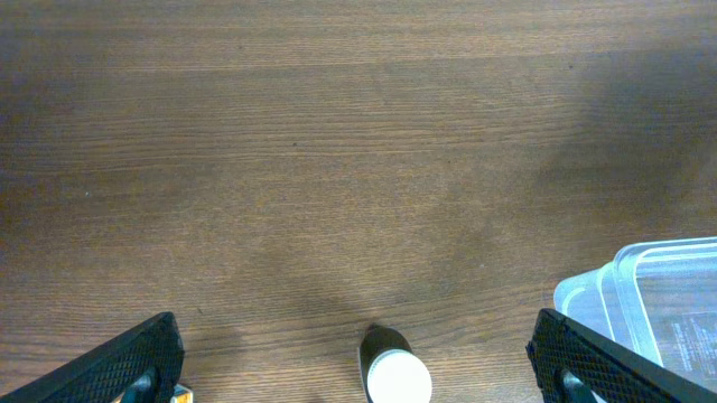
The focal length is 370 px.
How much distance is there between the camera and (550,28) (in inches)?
15.65

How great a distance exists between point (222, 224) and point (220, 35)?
211 mm

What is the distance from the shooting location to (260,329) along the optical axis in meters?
0.284

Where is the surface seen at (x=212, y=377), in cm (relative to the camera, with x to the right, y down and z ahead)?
(-11.1, 13.2, 27.1)

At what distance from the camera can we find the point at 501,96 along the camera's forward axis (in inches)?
14.35

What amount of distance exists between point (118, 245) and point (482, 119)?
0.348 m

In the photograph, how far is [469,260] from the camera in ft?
1.006

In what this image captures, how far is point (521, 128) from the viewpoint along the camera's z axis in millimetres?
352

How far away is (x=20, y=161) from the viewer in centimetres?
32.9

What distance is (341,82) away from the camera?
36.6cm

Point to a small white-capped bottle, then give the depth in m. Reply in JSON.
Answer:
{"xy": [399, 378], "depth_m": 0.173}

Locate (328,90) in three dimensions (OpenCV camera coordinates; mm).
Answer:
(-31, -112, 363)

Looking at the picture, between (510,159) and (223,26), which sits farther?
(223,26)

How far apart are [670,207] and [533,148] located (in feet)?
0.429

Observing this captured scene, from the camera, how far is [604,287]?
0.778ft

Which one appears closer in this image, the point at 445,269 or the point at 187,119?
the point at 445,269

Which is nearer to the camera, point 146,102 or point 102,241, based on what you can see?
point 102,241

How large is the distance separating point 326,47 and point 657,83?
347mm
